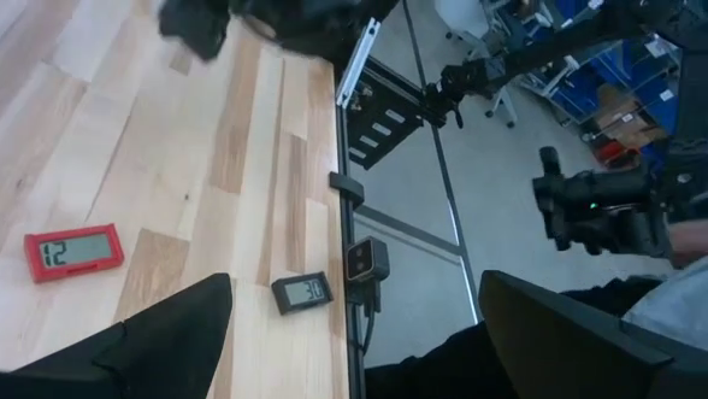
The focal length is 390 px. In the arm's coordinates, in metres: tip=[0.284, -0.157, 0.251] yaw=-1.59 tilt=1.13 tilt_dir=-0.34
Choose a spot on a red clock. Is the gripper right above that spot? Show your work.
Red clock: pixel (75, 252)
Where the gripper would land: below the picture
Offset right in the picture ≈ -0.086 m
Offset up in the picture ≈ 0.121 m
Picture right, in the arm's axes = (cos(yaw), sin(yaw)) = (cos(-1.59), sin(-1.59)) = (-0.019, -1.000)
Picture up, in the arm's axes = (-sin(yaw), cos(yaw)) = (1.000, -0.019)
Move = offset right × picture right + offset up × picture up = -0.086 × (-0.019, -1.000) + 0.121 × (1.000, -0.019) = (0.123, 0.084) m
New position = tip + move = (0.284, -0.157) + (0.123, 0.084) = (0.407, -0.073) m
Distance to move = √(0.123² + 0.084²) = 0.149 m
Lined up (within 0.02 m)? 0.149 ≥ 0.02, so no
